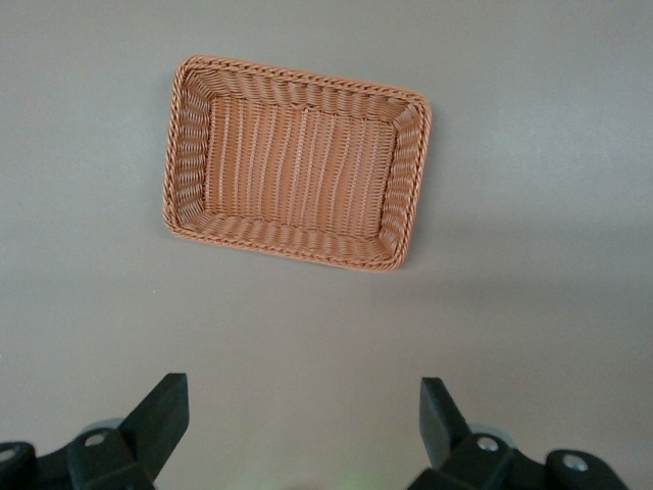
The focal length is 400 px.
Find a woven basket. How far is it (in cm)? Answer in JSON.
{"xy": [296, 163], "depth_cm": 58.8}
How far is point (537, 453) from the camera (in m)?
0.662
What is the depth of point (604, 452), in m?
0.658
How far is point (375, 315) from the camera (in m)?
0.630
